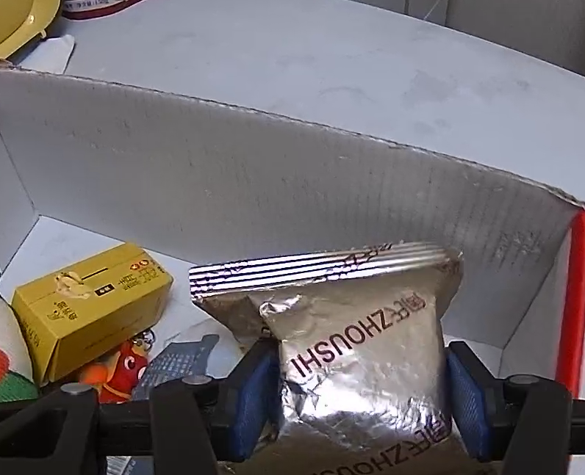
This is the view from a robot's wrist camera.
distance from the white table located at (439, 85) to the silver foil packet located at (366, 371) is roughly 28.8 centimeters
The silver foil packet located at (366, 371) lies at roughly 12.9 centimeters from the camera.
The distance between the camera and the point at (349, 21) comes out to 42.1 centimeters.
